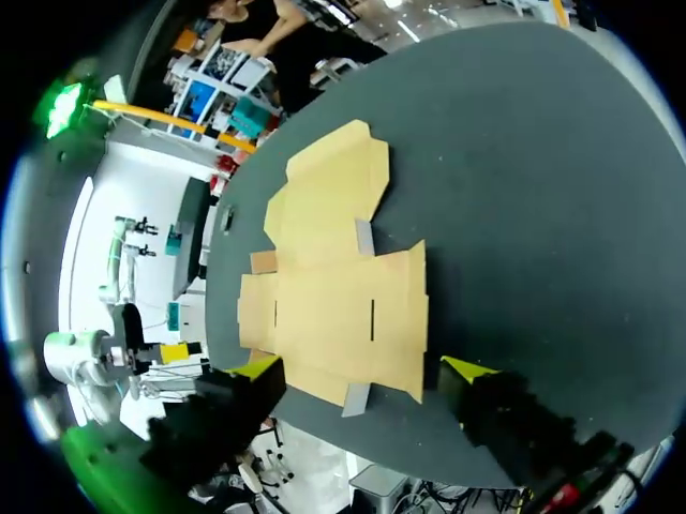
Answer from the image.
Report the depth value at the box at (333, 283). 27.8 centimetres or so.
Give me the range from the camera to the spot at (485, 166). Depth: 17.8 centimetres.
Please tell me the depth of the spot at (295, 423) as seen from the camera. 29.9 centimetres from the camera.
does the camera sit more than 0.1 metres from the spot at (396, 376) yes
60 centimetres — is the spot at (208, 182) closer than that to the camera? no
